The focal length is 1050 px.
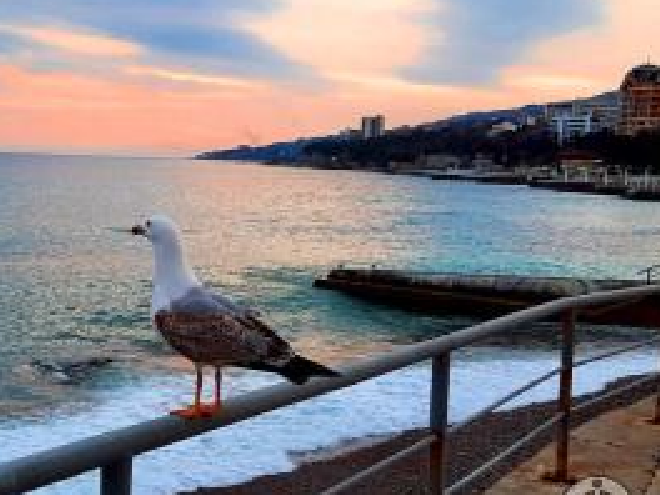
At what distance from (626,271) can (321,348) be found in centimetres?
2398

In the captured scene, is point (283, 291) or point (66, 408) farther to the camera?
point (283, 291)

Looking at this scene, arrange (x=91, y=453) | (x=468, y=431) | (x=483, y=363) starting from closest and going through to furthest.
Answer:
1. (x=91, y=453)
2. (x=468, y=431)
3. (x=483, y=363)

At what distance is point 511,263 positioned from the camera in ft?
163

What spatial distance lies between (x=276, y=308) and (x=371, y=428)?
17.9 meters

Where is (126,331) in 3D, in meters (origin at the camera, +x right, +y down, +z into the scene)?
(-5.12, 2.12, 26.10)

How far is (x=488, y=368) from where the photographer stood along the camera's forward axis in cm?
1940

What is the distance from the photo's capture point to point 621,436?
22.2 feet

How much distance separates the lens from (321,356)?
75.5 feet

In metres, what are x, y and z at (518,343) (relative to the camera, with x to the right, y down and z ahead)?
(4.03, 2.08, 23.55)

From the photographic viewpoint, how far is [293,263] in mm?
47960

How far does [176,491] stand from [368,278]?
2441 cm

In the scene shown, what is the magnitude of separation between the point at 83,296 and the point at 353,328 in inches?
387

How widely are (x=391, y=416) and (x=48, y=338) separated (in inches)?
482

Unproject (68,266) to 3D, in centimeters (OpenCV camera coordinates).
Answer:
(-1090, 79, 4300)

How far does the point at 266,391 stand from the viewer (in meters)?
2.42

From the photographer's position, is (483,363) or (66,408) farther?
(483,363)

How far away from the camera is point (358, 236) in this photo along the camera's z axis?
227 ft

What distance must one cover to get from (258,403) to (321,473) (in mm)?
9688

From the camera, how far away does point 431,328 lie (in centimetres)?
2922

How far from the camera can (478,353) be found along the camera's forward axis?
21568 mm

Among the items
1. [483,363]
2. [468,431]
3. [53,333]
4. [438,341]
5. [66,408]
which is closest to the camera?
[438,341]
